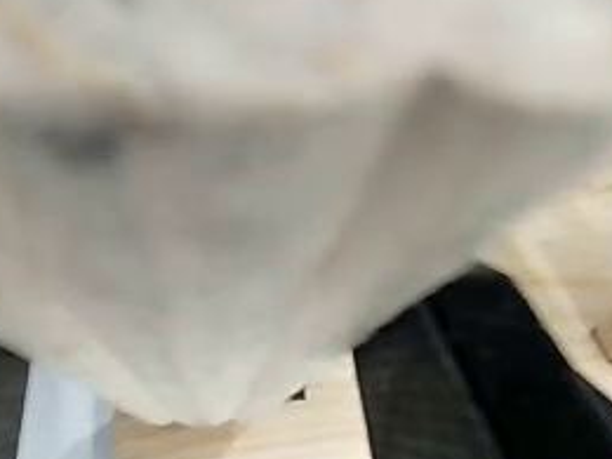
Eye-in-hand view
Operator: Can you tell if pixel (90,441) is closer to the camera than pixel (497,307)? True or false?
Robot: false
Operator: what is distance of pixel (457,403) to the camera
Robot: ~6.8 cm
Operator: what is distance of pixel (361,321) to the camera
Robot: ~7.8 cm
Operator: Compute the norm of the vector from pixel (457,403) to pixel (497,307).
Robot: ~1.1 cm
